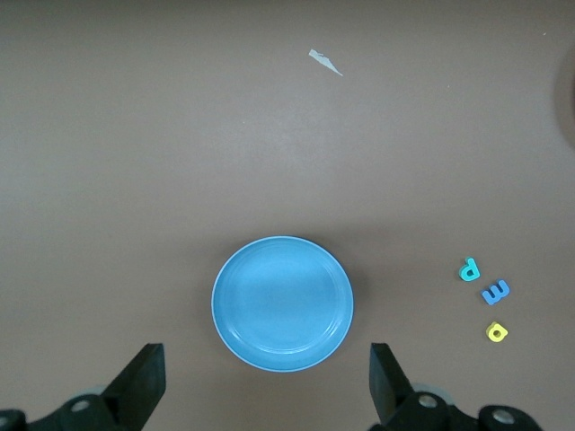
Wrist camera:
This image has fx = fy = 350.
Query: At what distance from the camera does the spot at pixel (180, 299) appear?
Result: ~50.9 centimetres
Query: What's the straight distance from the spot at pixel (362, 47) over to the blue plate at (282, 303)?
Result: ~37.0 centimetres
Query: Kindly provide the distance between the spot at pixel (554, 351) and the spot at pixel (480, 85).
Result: ~40.4 centimetres
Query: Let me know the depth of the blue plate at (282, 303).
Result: ~50.2 centimetres
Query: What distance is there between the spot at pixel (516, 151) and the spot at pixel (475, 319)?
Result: ~24.7 centimetres
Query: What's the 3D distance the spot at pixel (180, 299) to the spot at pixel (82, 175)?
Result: ~22.4 centimetres
